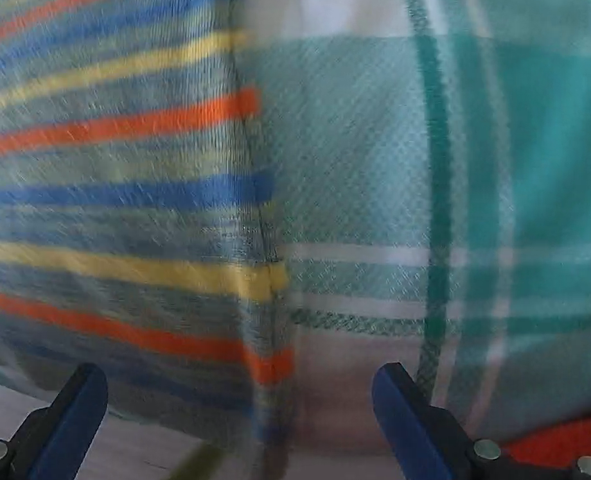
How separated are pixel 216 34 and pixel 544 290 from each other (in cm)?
14.7

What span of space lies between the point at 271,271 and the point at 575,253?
0.346 ft

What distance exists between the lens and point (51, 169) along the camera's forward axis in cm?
14.2

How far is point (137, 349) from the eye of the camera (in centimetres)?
13.7

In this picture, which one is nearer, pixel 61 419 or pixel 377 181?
pixel 61 419

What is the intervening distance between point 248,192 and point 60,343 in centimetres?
10.6

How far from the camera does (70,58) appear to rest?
5.83 inches

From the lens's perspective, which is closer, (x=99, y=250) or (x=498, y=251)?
(x=498, y=251)

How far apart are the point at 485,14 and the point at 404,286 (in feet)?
0.353

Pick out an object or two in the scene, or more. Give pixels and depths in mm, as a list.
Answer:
- sweater (78, 181): 139 mm

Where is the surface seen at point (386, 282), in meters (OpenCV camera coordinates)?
(0.029, 0.013, 0.122)

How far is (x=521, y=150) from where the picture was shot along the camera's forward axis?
115mm

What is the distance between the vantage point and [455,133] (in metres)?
0.118

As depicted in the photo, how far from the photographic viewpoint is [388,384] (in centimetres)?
10.2

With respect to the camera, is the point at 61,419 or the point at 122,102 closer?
the point at 61,419

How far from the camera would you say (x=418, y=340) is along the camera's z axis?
0.121 metres

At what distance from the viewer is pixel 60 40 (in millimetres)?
152

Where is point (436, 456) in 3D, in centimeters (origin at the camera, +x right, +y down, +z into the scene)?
(3.1, 4.5, 7.1)
